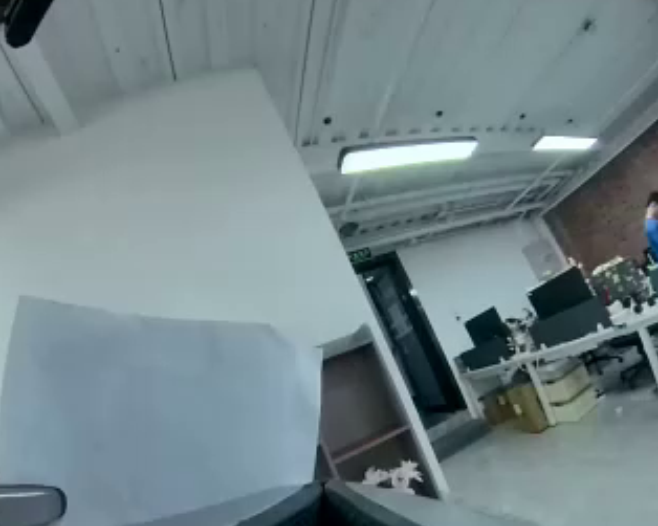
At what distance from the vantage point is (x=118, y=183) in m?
1.183

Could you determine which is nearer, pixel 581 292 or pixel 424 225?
pixel 581 292

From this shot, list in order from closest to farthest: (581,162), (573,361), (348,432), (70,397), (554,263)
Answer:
(70,397), (348,432), (573,361), (581,162), (554,263)

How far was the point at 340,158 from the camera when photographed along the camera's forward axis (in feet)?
6.796

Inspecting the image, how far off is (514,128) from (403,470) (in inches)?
142.14

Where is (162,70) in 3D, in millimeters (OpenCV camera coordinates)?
(-856, -1044, 1491)

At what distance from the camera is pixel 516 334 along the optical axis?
2.927 metres

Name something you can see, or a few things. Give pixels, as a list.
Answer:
- sheet [154, 413]

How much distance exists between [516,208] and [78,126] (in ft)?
17.841

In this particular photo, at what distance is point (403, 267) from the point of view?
4374mm

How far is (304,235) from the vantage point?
3.942ft

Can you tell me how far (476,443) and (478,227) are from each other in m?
3.314

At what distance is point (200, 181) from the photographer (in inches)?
49.03

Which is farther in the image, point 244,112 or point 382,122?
point 382,122

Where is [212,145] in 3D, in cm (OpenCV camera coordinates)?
(-50.2, -52.5, 134.9)

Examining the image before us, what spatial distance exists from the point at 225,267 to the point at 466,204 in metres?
3.996

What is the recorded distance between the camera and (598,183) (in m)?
3.978

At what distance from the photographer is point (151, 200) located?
1.169 metres
